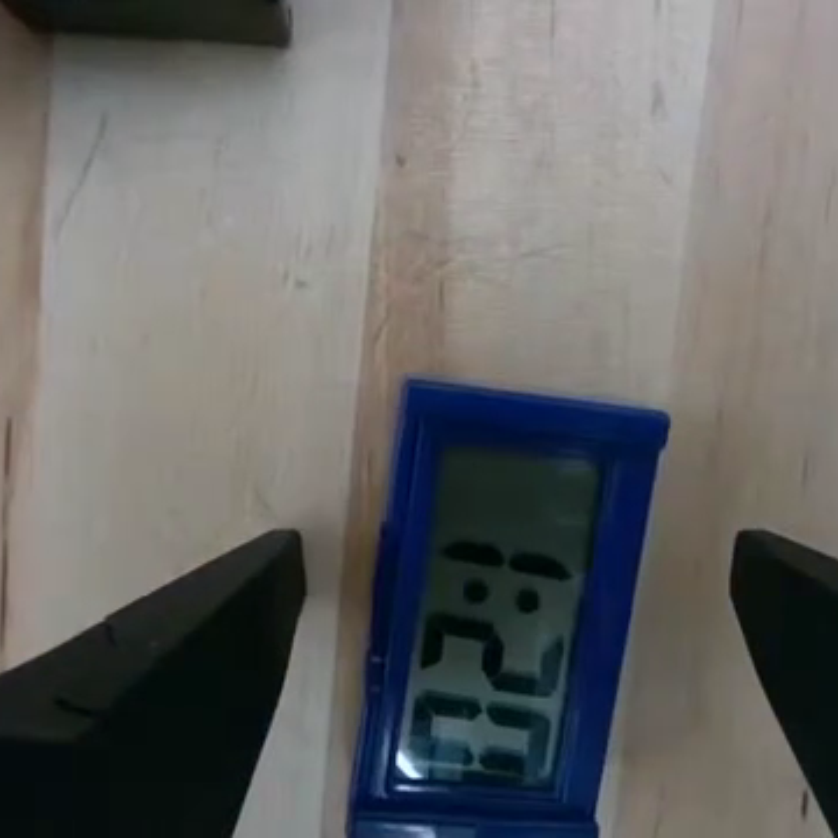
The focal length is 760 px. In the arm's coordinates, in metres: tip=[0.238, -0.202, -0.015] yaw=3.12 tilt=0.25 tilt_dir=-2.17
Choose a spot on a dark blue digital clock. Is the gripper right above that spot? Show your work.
Dark blue digital clock: at (524, 469)
Spot straight below the gripper: (521, 556)
Offset right in the image: about -0.003 m
Offset up in the image: about 0.016 m
Image right, in the arm's axes = (cos(yaw), sin(yaw)) = (cos(3.12), sin(3.12)) = (-1.000, 0.022)
Image up, in the arm's axes = (-sin(yaw), cos(yaw)) = (-0.022, -1.000)
Move = offset right * image right + offset up * image up = -0.003 * (-1.000, 0.022) + 0.016 * (-0.022, -1.000) = (0.003, -0.016) m
New position = tip + move = (0.238, -0.202) + (0.003, -0.016) = (0.241, -0.218) m
Distance to move = sqrt(0.003^2 + (-0.016)^2) = 0.016 m
Lined up (within 0.02 m)? 0.016 < 0.02, so yes
